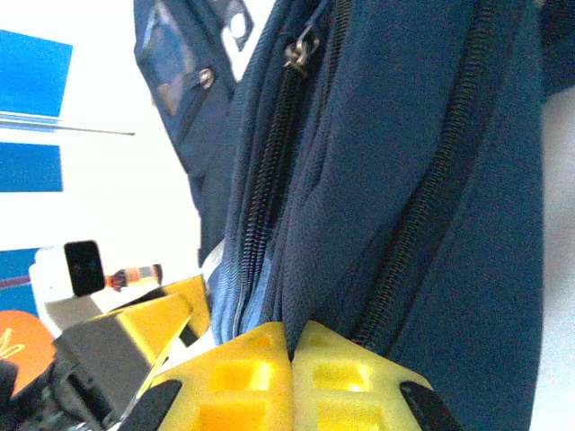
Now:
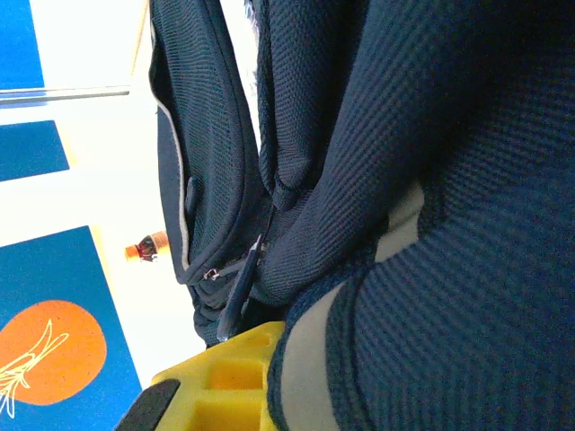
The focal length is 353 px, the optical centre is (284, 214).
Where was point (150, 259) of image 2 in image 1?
[119, 290]
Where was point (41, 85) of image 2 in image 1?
[55, 115]
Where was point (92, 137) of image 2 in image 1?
[90, 167]
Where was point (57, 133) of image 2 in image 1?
[60, 157]
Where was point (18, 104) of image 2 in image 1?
[30, 127]
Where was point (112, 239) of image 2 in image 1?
hidden
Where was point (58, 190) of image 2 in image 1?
[47, 209]
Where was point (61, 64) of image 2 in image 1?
[79, 103]
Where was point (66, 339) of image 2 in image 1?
[19, 350]
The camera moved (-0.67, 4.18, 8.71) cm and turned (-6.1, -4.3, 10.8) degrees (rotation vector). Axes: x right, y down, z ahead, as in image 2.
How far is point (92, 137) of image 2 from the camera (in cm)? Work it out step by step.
In image 1: (90, 167)
Lens distortion: small
With the camera's turn undone = (90, 167) rotated by (6.1, 4.3, -10.8) degrees = (112, 165)
Parallax in y = 165 − 137 = 28 px
Pixels from centre = 165 − 214 = -49 px
Depth = (focal length × move down − pixels from centre × move ahead) ÷ parallax = (353 × 4.18 − (-49) × 8.71) ÷ 28 = (1475.54 − (-426.79)) ÷ 28 = 1902.33 ÷ 28 = 67.9 cm
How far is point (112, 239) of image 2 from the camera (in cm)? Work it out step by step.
In image 1: hidden, so can't triangulate
Depth by eye ≈ 64.7 cm
